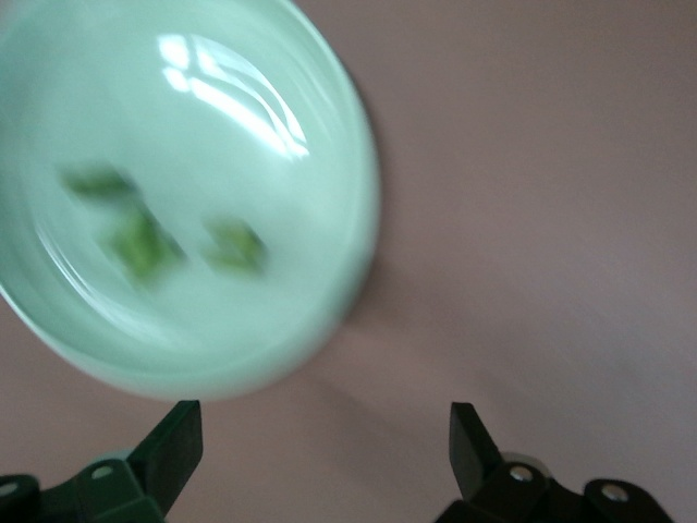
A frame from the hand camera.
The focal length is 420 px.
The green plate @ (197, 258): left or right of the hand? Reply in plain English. Left for the green plate.
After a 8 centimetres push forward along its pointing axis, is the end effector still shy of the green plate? No.
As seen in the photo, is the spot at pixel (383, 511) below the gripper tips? Yes.
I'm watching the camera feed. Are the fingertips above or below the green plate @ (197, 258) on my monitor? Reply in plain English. The fingertips appear below the green plate @ (197, 258) in the photo.
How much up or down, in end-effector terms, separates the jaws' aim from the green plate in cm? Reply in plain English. Estimate: 6.1 centimetres up.
